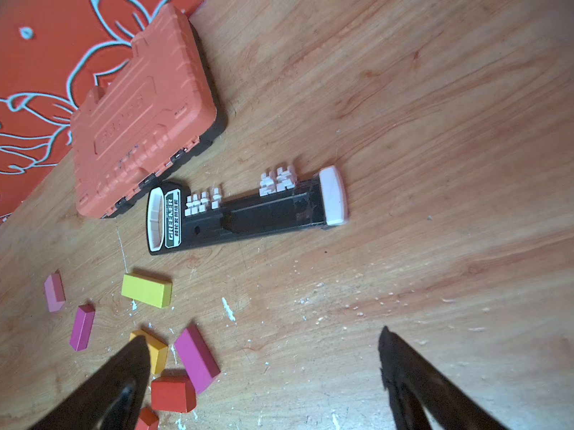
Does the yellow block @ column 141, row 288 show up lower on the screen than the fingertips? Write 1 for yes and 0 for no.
0
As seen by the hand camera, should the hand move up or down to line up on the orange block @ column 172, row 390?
down
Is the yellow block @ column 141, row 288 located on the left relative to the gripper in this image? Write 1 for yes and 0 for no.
1
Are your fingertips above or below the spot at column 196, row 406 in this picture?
above
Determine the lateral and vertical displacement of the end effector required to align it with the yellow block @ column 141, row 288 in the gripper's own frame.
left 6.9 in / down 6.1 in
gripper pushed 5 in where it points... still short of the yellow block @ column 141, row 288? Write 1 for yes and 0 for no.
1
